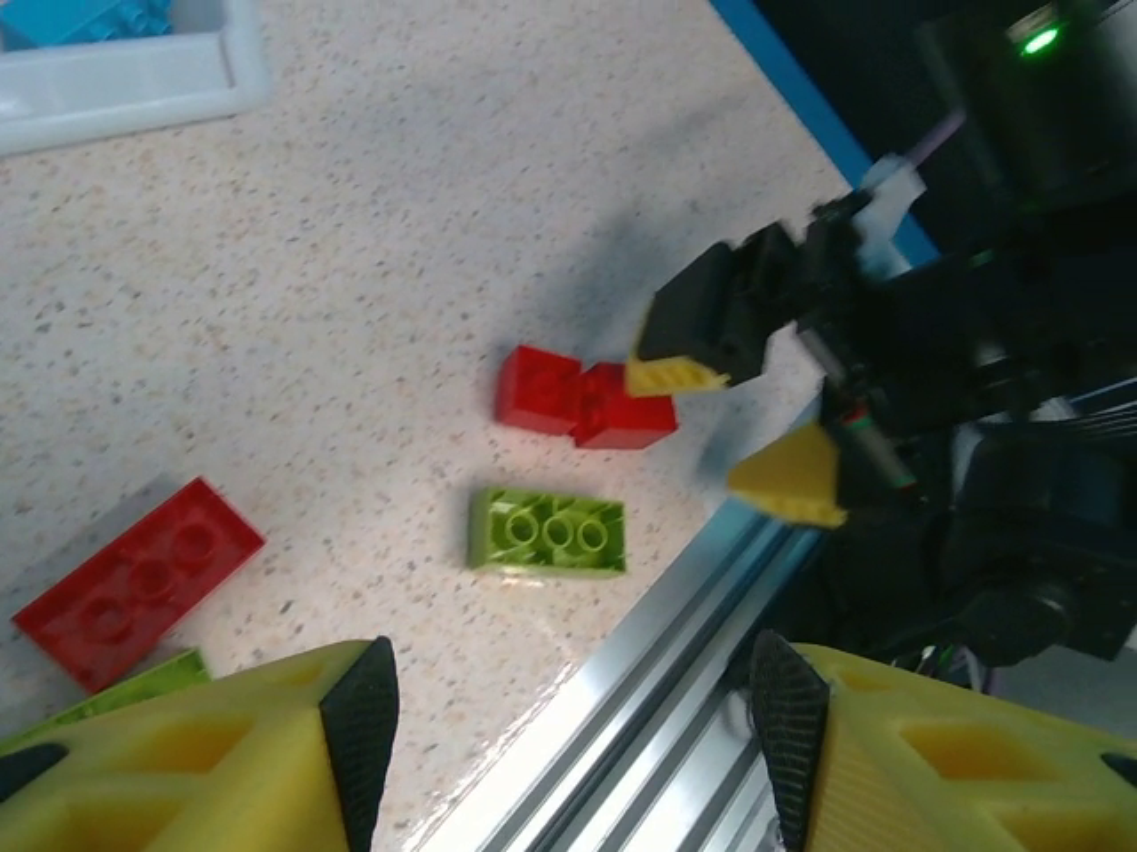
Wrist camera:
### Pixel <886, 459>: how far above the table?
It's 0.118 meters up.

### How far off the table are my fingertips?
I'd estimate 0.187 meters.

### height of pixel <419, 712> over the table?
It's 0.000 meters up.

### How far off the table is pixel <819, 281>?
Its height is 0.140 meters.

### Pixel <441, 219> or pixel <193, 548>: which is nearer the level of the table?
Pixel <441, 219> is lower.

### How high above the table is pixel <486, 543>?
Its height is 0.022 meters.

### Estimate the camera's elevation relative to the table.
It's 0.274 meters up.

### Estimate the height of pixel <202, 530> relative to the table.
It's 0.021 meters up.

